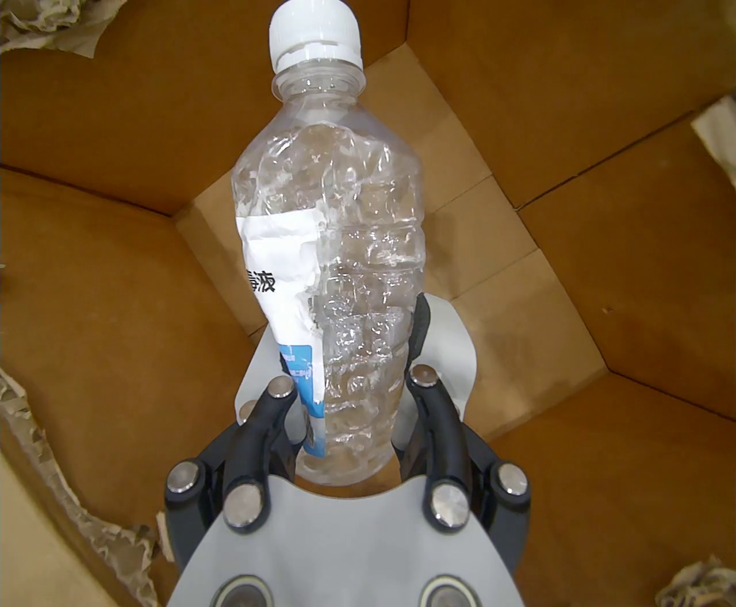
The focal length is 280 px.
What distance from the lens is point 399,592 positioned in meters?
0.050

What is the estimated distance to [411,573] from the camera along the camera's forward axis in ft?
0.170

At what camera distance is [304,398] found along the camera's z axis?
0.090 metres

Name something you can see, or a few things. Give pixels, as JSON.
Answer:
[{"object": "bottle label", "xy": [275, 258]}]
